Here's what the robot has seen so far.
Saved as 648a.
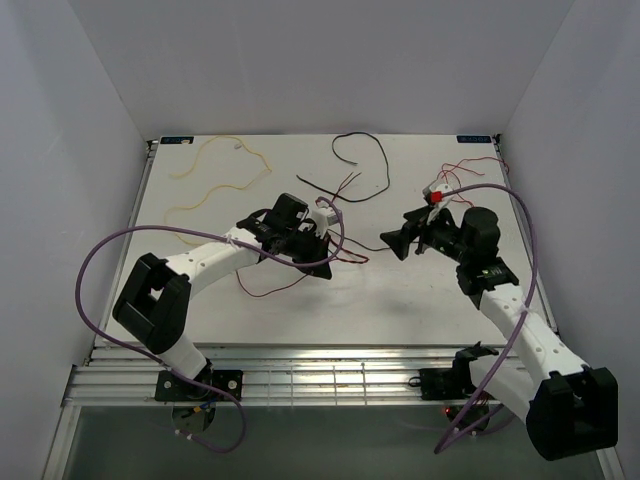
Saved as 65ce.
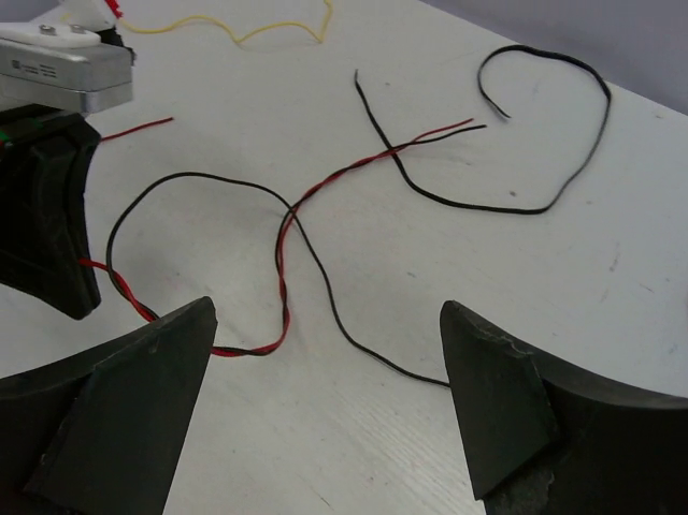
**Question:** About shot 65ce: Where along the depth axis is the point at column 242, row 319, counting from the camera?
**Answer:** 0.371 m

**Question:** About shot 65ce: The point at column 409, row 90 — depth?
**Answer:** 0.504 m

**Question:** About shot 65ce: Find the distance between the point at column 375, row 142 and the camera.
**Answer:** 0.465 m

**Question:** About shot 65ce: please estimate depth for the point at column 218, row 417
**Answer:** 0.331 m

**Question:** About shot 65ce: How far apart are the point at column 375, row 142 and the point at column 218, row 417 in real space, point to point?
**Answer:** 0.318 m

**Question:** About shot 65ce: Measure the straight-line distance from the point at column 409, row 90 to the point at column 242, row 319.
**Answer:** 0.335 m

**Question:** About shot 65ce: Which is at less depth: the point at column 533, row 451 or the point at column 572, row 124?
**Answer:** the point at column 533, row 451

